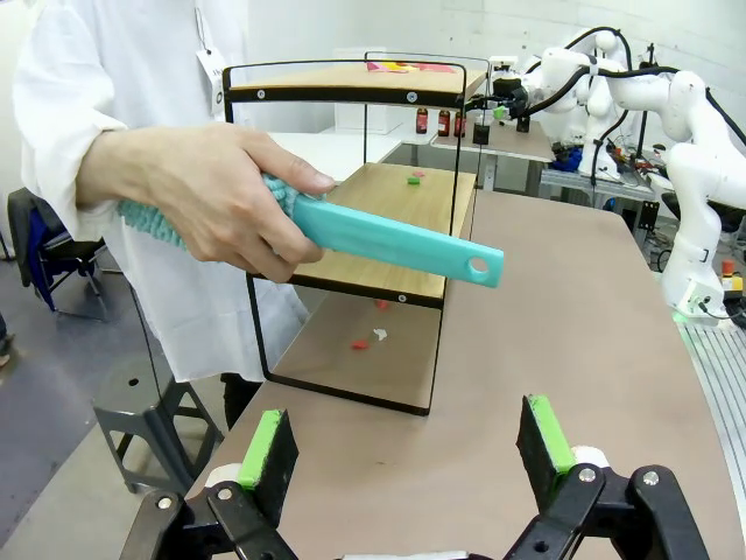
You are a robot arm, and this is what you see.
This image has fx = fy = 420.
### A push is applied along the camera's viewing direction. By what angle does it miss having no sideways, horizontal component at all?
roughly 59°

